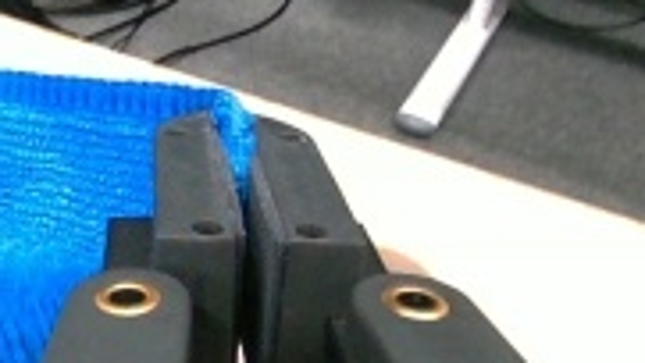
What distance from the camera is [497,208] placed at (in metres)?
0.350

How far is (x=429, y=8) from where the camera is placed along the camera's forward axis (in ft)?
5.488

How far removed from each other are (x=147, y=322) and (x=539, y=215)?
0.301 m

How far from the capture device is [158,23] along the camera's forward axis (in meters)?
1.522

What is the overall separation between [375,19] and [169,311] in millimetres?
1596

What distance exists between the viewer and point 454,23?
5.372 feet

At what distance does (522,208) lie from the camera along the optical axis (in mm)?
352

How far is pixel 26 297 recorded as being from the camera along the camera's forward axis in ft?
0.477

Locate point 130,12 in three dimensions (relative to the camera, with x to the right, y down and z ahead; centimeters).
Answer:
(-39.1, -34.6, 152.8)

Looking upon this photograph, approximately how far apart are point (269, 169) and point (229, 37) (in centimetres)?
146.2

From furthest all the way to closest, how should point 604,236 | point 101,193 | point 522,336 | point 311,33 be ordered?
1. point 311,33
2. point 604,236
3. point 522,336
4. point 101,193

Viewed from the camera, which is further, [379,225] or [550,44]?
[550,44]

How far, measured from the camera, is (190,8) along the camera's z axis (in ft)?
5.152

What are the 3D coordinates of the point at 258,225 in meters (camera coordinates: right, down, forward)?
(-0.007, 0.005, 0.088)

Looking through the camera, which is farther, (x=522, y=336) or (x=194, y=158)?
(x=522, y=336)

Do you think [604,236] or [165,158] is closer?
[165,158]

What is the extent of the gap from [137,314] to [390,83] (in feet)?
4.667

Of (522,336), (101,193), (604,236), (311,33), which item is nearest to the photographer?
(101,193)

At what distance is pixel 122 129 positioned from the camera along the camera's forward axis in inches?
6.35

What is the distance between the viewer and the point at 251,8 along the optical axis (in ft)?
5.235

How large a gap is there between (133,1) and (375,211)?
134.0 cm

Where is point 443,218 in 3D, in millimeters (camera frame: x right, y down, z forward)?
(48, 15, 342)
